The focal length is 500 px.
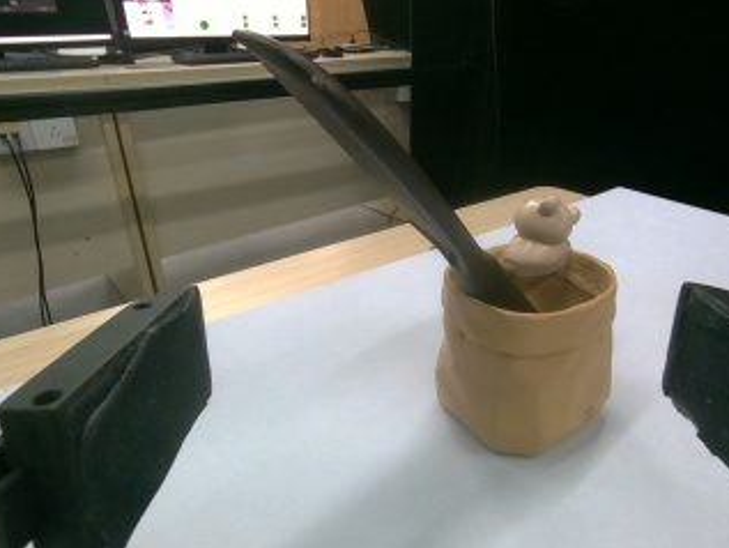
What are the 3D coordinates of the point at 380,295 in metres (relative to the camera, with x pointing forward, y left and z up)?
(0.356, -0.012, -0.016)

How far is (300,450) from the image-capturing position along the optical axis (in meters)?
0.232

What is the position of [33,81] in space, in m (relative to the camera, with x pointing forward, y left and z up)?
(1.015, 0.657, 0.382)

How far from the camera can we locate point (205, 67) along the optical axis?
1.303 meters

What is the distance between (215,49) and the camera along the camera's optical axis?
1575mm

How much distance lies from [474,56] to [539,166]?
365mm

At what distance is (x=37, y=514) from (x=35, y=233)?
134.4 cm

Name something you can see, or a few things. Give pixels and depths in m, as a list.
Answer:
- cup (525, 355): 0.194 m

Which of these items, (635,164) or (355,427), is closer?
(355,427)

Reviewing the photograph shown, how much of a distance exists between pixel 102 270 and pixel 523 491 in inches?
52.95

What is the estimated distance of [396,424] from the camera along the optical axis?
245mm

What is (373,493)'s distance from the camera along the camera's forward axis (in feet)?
0.686

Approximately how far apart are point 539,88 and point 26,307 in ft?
4.784

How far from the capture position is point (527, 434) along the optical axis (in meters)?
0.213

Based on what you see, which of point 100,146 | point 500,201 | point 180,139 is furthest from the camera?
point 180,139

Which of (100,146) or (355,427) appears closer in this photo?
(355,427)

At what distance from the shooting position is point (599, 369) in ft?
0.713

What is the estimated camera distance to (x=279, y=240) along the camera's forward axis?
187.6cm
